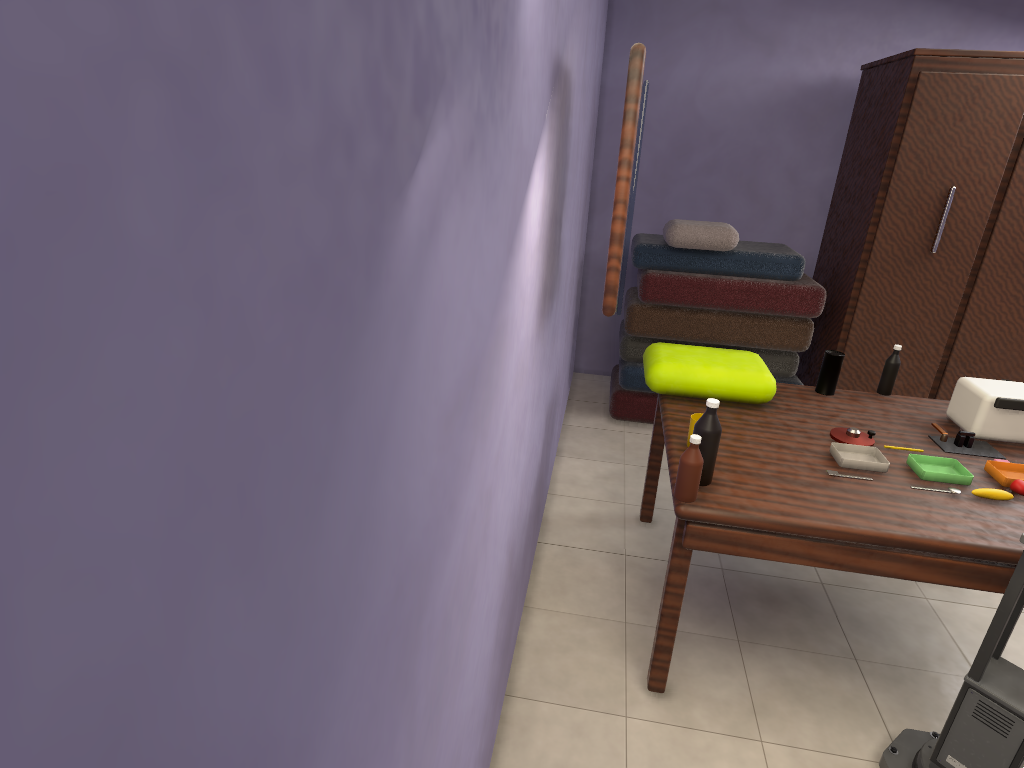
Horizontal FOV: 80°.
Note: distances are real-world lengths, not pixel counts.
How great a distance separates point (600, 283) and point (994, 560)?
10.540 ft

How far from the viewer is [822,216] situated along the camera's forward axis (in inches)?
162.15

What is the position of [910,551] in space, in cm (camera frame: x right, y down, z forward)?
(110.7, 46.5, 168.7)

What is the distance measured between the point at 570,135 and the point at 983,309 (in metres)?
2.673

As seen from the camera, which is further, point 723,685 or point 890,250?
point 890,250

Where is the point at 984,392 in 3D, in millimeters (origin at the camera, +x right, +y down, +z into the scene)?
(1720, 31, 2212)

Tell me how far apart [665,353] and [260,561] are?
234.5 centimetres

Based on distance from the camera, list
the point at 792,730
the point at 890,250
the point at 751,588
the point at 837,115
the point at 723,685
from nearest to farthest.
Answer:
the point at 792,730 → the point at 723,685 → the point at 751,588 → the point at 890,250 → the point at 837,115

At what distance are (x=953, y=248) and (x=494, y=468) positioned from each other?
10.605 ft

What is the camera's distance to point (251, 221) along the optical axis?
31.8 cm

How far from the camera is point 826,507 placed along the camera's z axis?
5.817 feet

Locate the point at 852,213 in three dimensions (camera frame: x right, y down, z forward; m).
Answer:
(1.983, -0.993, 3.539)

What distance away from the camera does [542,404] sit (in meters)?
2.249

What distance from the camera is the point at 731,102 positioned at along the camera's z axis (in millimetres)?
3961

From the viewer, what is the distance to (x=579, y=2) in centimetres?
196.9

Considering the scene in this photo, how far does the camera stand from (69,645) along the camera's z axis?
9.11 inches

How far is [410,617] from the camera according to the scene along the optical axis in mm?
721

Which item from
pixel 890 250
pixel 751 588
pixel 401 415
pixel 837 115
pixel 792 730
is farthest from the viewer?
pixel 837 115

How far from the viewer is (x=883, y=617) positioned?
2.449 meters

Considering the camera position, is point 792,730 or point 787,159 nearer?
point 792,730

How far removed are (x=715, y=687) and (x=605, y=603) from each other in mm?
506

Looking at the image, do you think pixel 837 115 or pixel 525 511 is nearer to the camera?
pixel 525 511

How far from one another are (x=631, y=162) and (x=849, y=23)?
3180 millimetres
